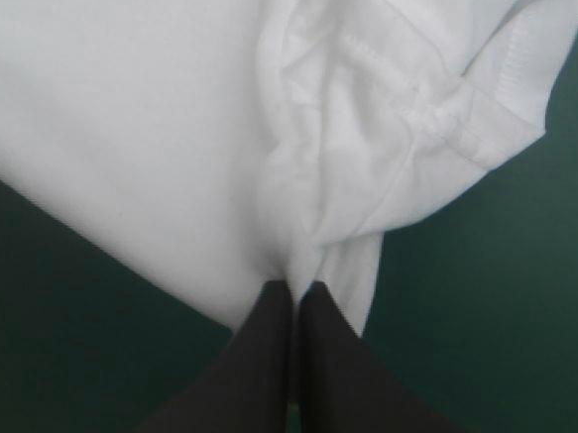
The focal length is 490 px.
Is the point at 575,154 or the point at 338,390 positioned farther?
the point at 575,154

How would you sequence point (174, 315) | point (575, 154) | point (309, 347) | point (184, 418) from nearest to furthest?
point (184, 418) → point (309, 347) → point (575, 154) → point (174, 315)

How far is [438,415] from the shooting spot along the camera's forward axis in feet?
0.23

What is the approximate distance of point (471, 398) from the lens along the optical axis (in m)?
0.22

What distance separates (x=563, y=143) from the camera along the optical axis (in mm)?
185

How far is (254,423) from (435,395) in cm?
17.8

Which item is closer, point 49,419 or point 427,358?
point 427,358

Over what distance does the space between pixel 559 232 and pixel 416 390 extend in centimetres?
9.1

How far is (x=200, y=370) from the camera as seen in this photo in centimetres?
24.1

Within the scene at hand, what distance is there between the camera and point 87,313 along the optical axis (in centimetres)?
24.5

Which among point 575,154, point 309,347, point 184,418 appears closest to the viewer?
point 184,418

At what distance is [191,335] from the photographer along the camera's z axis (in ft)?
0.78

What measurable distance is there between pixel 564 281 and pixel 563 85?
0.252ft

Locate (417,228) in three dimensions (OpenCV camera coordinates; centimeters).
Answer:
(5.3, 0.5, 20.3)

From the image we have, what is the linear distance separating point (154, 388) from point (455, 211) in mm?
167

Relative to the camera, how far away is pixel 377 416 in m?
0.07

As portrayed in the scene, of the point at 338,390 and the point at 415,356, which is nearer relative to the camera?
the point at 338,390

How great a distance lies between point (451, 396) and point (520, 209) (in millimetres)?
88

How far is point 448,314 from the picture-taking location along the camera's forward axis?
0.692 ft

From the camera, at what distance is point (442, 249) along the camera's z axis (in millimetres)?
204

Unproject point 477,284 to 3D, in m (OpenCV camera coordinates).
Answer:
(0.078, 0.028, 0.205)

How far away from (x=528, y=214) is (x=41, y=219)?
215 millimetres

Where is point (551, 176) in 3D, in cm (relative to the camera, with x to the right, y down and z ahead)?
(10.1, -1.5, 18.8)
